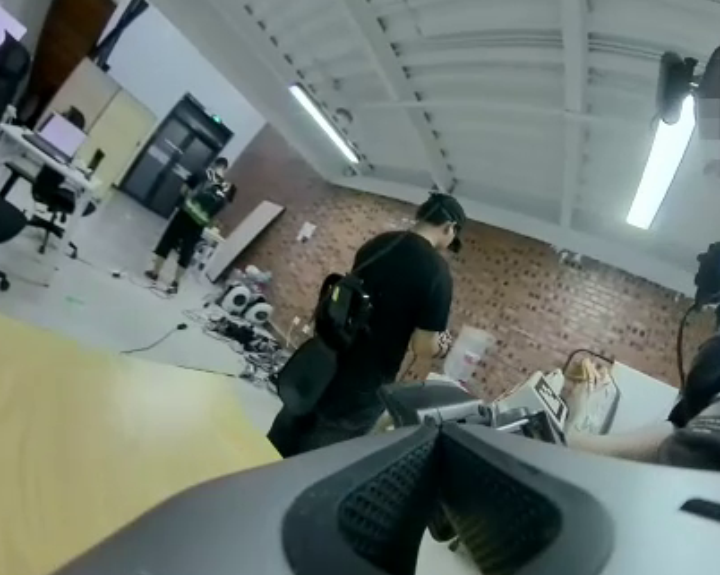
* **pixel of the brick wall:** (572, 292)
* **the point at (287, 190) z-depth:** 17.6 ft.
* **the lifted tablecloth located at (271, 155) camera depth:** Not visible.
